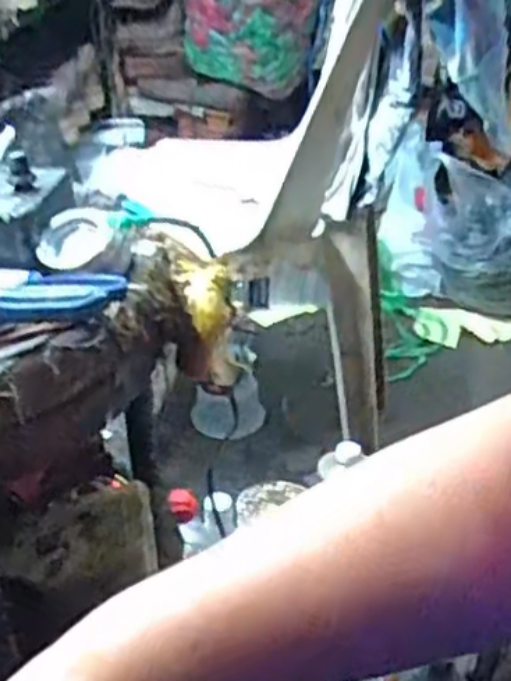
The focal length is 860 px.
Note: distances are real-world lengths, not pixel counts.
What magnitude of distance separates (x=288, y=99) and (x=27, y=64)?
0.637 metres

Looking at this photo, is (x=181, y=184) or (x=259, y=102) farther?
(x=259, y=102)

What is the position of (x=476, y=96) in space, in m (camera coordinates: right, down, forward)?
(0.232, -0.249, 0.947)

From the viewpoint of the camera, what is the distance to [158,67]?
186.9 centimetres

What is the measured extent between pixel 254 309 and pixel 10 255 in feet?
3.686

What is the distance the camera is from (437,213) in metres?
1.734

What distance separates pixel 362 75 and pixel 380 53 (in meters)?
0.029

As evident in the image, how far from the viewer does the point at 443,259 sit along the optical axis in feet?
5.567

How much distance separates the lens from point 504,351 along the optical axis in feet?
5.282

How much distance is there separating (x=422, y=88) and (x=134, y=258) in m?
0.524

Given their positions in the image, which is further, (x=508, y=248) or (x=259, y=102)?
(x=259, y=102)

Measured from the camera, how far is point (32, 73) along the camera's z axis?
1.512 m

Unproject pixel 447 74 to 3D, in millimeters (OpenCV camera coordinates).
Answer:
(205, -278, 970)

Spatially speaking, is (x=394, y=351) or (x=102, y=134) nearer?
(x=394, y=351)

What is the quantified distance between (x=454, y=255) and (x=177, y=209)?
615 mm

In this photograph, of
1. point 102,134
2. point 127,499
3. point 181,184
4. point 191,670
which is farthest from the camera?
point 102,134

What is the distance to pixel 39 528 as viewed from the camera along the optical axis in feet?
2.280

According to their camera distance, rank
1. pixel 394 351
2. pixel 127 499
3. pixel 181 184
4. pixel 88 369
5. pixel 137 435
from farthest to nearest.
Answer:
pixel 394 351 > pixel 181 184 > pixel 137 435 > pixel 127 499 > pixel 88 369

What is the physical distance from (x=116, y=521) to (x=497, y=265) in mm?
1130

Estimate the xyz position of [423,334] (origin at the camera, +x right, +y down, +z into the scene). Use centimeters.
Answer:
(32.0, -0.5, 165.2)

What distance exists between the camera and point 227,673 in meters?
0.306

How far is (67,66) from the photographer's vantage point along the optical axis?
1653 millimetres

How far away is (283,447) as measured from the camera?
1327 millimetres
